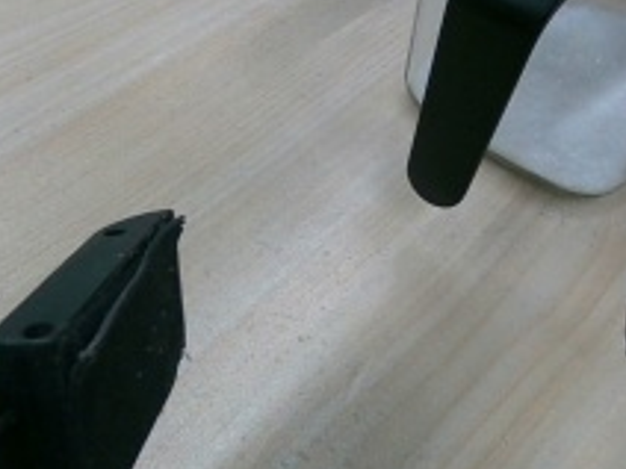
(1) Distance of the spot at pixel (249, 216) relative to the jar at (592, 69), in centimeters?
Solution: Looks like 9.1 centimeters.
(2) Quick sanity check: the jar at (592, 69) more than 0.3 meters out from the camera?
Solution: nope
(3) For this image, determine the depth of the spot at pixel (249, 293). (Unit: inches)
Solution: I'd say 6.2 inches.
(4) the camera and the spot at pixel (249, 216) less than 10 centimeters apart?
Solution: nope
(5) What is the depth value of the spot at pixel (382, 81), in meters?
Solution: Maybe 0.197 meters.
